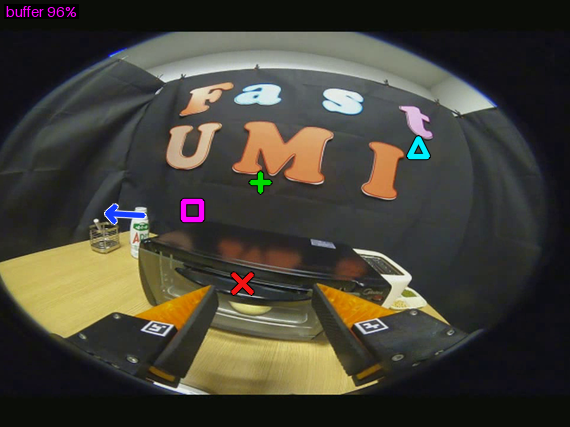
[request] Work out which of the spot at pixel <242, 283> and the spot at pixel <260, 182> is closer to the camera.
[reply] the spot at pixel <242, 283>
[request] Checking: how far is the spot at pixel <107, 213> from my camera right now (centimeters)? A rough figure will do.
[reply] around 92cm
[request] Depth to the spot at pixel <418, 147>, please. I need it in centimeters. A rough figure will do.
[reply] around 72cm
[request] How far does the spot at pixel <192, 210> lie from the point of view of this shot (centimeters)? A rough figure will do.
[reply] around 92cm
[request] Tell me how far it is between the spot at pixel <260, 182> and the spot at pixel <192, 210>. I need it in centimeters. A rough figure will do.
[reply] around 40cm
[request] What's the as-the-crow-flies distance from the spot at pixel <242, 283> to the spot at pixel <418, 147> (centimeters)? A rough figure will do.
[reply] around 98cm
